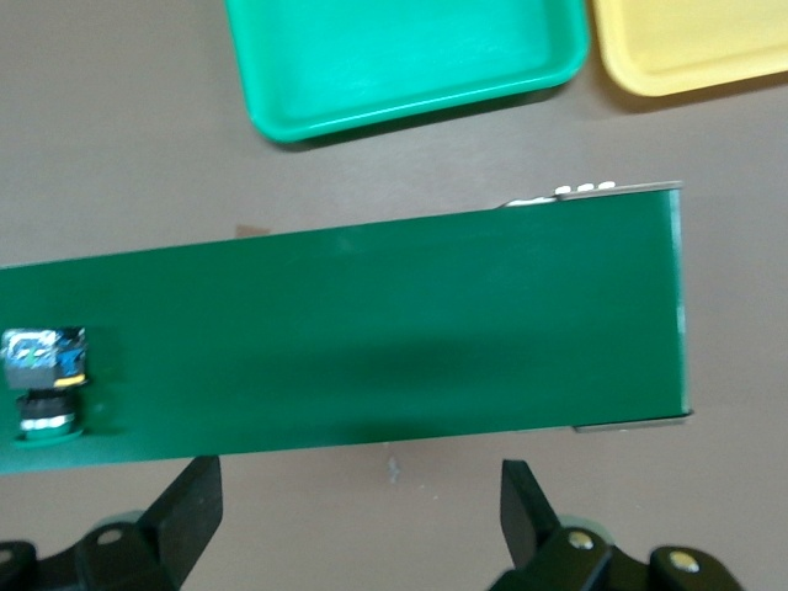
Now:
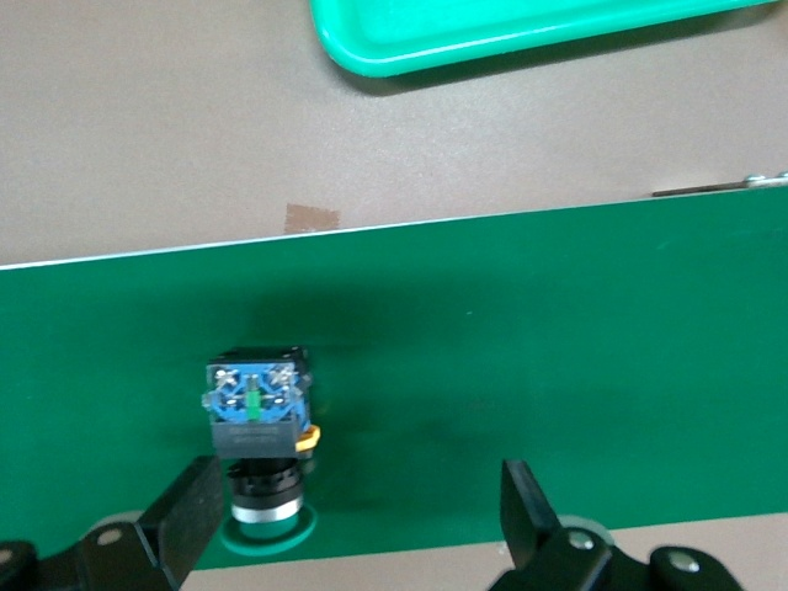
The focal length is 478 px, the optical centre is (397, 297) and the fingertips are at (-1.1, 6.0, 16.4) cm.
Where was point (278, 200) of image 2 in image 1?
[230, 222]
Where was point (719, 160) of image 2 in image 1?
[530, 190]
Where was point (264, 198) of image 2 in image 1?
[220, 221]
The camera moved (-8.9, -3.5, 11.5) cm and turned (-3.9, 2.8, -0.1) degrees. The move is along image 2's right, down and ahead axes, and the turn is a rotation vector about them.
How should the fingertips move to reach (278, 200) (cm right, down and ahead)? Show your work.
Same point in image 1: (230, 222)
Lens distortion: small
Corrected for the turn = (230, 222) rotated by (3.9, -2.8, 0.1) degrees = (201, 186)
Disparity in x = 201 - 278 = -77 px
Pixels from centre = 201 - 397 = -196 px
Depth = (focal length * move right - pixels from centre * move ahead) / disparity = (478 * (-8.9) - (-196) * 11.5) / (-77) = (-4254.2 - (-2254)) / (-77) = -2000.2 / (-77) = 26.0 cm
Right of the camera = (x - centre x) * depth / focal length = (278 - 397) * 26.0 / 478 = -6.5 cm
Down from the camera = (y - centre y) * depth / focal length = (200 - 297) * 26.0 / 478 = -5.3 cm
From the fingertips = (right, down, depth) - fingertips = (-6.5, -5.3, 26.0) - (-1.1, 6.0, 16.4) = (-5.4, -11.3, 9.6) cm
Would closing now pinch that exact spot? no
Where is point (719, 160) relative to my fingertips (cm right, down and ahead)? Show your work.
Same point in image 1: (530, 190)
Lens distortion: small
Corrected for the turn = (530, 190) rotated by (3.9, -2.8, 0.1) degrees = (507, 157)
Disparity in x = 507 - 719 = -212 px
Pixels from centre = 507 - 397 = 110 px
Depth = (focal length * move right - pixels from centre * move ahead) / disparity = (478 * (-8.9) - 110 * 11.5) / (-212) = (-4254.2 - 1265) / (-212) = -5519.2 / (-212) = 26.0 cm
Right of the camera ≈ 17.8 cm
Down from the camera ≈ -7.6 cm
From the fingertips = (right, down, depth) - fingertips = (17.8, -7.6, 26.0) - (-1.1, 6.0, 16.4) = (18.9, -13.6, 9.6) cm
Would closing now pinch that exact spot? no
